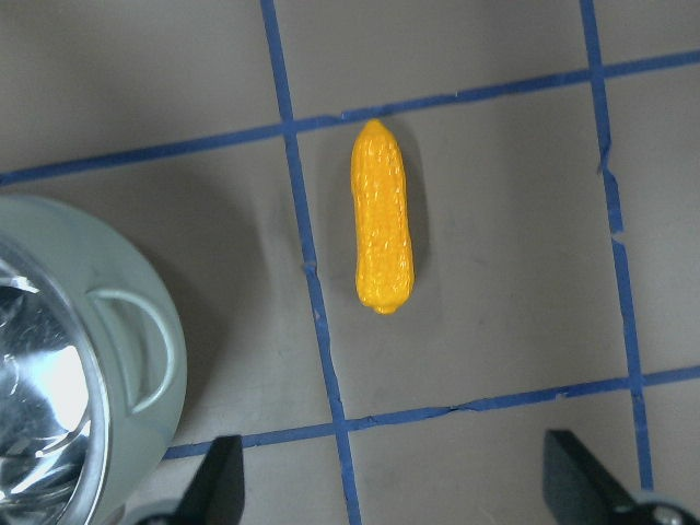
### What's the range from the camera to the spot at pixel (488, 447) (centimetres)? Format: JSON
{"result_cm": 40.5}

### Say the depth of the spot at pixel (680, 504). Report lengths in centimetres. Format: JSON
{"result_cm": 40.5}

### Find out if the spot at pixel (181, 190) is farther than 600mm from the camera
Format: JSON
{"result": false}

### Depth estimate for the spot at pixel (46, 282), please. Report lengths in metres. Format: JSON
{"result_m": 0.264}

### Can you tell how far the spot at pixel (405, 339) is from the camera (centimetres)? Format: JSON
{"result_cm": 39.9}

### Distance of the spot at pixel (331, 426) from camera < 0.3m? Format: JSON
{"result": false}

